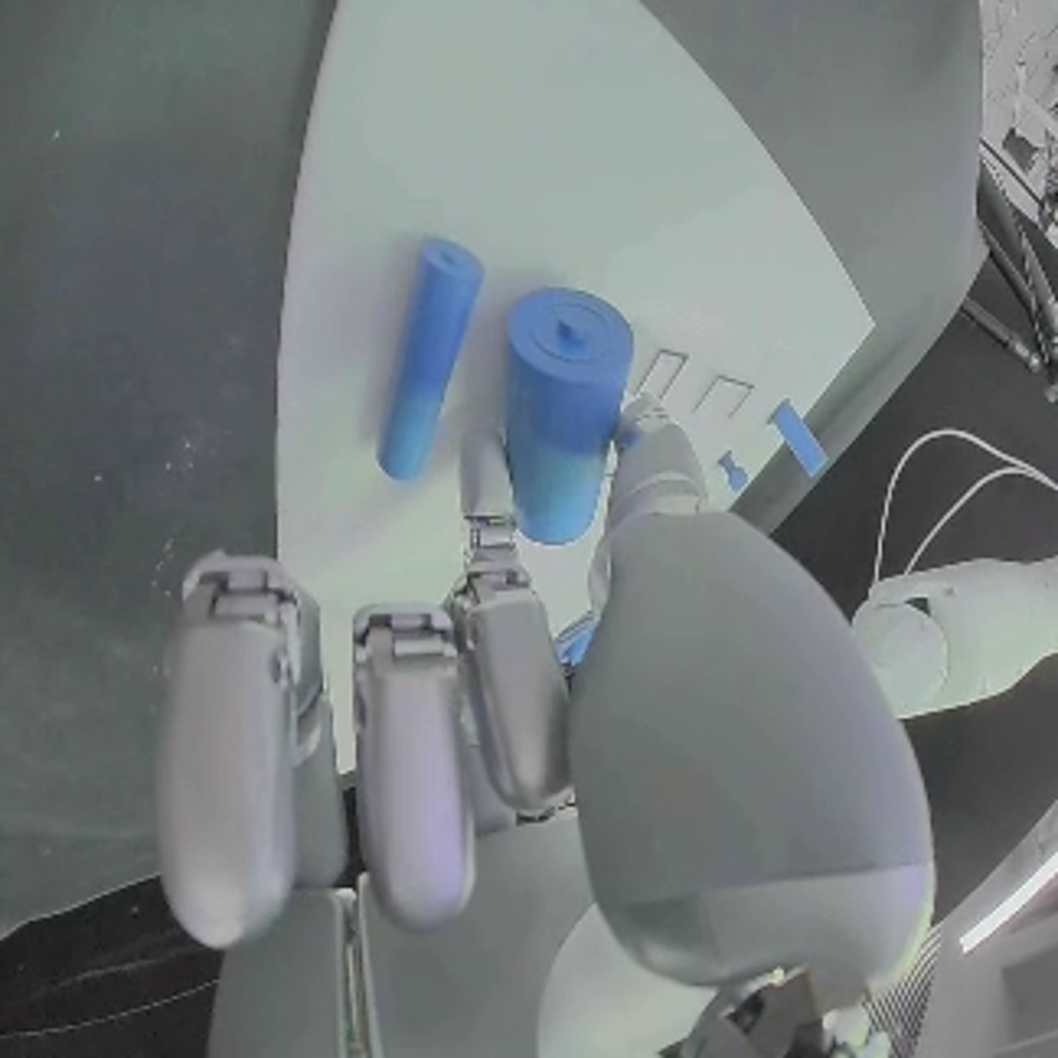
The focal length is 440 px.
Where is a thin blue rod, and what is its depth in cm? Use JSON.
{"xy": [426, 360], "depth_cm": 9.0}
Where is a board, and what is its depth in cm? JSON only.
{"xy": [635, 102], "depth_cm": 8.4}
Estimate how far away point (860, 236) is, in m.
0.191
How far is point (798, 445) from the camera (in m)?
0.262
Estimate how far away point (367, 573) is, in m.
0.155
